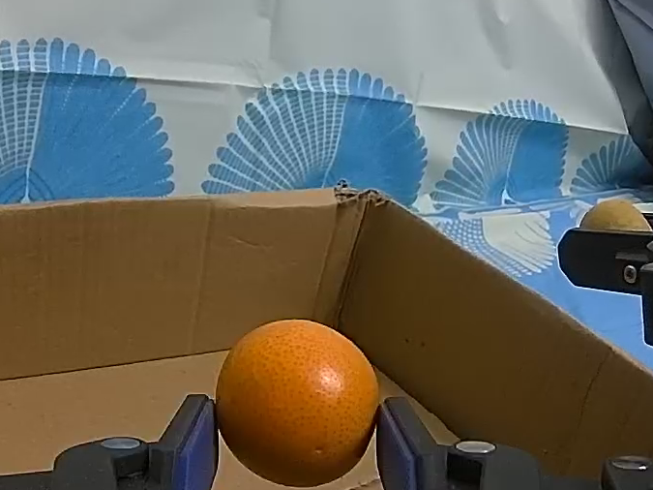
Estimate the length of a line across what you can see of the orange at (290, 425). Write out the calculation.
True size ≈ 3.6 cm
Edges: (278, 482), (312, 322)
Apparent size = √((312 - 278)² + (482 - 322)²) = 164 px
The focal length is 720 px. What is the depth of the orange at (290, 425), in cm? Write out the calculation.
Depth = focal length · true size / apparent size = 720 · 3.6 / 164 = 15.8 cm
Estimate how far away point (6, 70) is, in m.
0.514
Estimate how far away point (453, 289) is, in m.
0.403
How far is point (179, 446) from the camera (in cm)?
11.3
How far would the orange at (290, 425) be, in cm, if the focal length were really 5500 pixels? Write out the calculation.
Depth = focal length · true size / apparent size = 5500 · 3.6 / 164 = 120.7 cm
